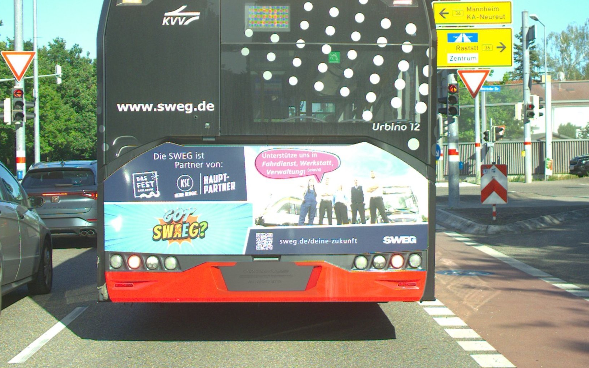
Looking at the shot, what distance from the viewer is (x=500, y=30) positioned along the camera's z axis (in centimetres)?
3062

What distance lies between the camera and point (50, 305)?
12.6 metres

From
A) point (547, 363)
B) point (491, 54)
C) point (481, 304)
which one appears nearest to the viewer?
point (547, 363)

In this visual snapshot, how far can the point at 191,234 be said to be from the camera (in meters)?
9.06

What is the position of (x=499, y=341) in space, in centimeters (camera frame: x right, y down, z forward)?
(167, 127, 1002)

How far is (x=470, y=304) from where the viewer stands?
1234 centimetres

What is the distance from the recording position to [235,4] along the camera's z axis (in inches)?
355

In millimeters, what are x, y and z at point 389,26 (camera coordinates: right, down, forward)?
(700, -1156, 9067)

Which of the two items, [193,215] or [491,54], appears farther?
[491,54]

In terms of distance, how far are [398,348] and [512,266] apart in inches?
290

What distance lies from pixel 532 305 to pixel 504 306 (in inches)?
11.2

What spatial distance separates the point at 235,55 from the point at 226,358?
2.25 metres

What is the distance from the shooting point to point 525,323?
36.1 feet

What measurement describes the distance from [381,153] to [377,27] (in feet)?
3.02

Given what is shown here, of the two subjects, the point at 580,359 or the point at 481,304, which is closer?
the point at 580,359

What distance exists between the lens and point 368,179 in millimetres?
9113

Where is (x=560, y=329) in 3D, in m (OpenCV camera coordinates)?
(2.32, 1.26, 10.74)

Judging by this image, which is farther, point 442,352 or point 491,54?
point 491,54

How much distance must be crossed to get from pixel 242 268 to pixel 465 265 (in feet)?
26.3

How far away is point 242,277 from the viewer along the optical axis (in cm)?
915

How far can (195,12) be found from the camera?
9068mm

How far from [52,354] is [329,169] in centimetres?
255

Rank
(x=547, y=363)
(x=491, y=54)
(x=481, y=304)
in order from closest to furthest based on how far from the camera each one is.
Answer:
(x=547, y=363) < (x=481, y=304) < (x=491, y=54)
